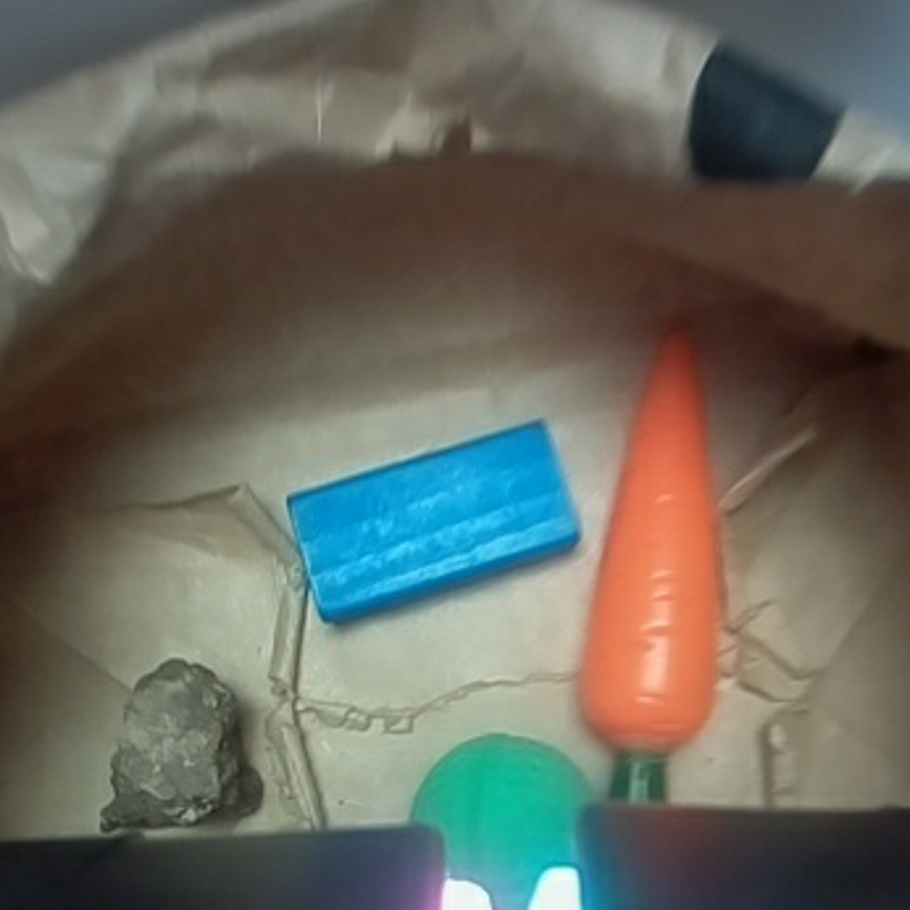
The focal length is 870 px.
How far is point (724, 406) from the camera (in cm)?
20.6
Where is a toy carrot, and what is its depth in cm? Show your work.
Pixel: (650, 658)
Endpoints: (601, 563), (717, 570)
Apparent size = sqrt((717 - 601)^2 + (570 - 563)^2) = 116 px
Real size: about 2.5 cm
Distance = focal length * real size / apparent size = 870 * 2.5 / 116 = 18.8 cm
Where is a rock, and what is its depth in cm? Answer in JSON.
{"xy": [177, 769], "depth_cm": 18.6}
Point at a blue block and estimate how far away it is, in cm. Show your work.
Pixel: (416, 527)
Endpoints: (306, 561), (563, 483)
Apparent size = sqrt((563 - 306)^2 + (561 - 483)^2) = 269 px
Real size: about 6.0 cm
Distance = focal length * real size / apparent size = 870 * 6.0 / 269 = 19.4 cm
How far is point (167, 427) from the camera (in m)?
0.20
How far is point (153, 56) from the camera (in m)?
0.12
